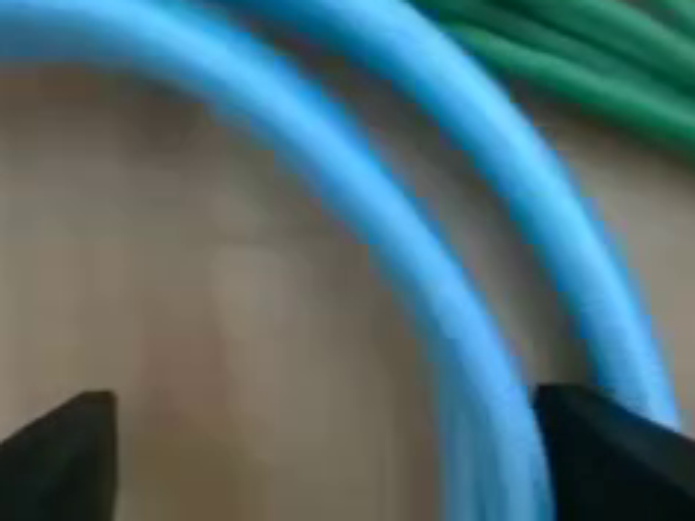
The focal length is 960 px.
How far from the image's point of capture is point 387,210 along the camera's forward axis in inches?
3.73

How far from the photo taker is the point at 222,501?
0.106 metres

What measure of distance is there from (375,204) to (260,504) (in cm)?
3.7

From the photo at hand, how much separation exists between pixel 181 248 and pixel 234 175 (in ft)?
0.034

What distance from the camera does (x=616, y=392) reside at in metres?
0.101

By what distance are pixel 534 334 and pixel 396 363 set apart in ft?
0.051

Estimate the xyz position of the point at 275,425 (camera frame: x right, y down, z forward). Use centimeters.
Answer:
(-0.8, 1.9, 10.7)

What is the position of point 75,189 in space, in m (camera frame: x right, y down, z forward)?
(-0.032, -0.008, 0.107)

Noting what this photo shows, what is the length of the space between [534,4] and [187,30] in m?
0.036

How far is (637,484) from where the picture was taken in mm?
86

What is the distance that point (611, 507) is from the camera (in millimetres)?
91

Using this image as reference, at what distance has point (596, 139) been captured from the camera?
0.111 meters

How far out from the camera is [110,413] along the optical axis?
0.311ft

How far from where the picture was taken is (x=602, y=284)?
3.92 inches

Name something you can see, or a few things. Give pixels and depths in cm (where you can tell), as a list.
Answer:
- blue coil [22,51]: 9.5 cm
- green cable [669,63]
